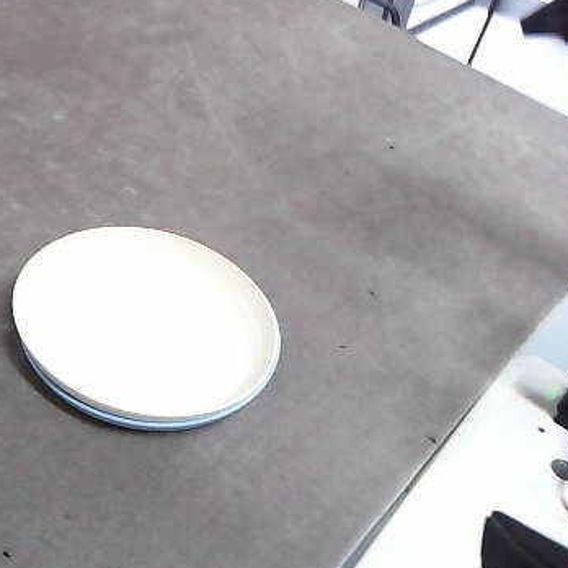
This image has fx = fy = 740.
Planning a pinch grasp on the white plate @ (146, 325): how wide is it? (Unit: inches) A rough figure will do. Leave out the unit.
8

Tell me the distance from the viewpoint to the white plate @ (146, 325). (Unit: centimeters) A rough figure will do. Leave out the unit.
58

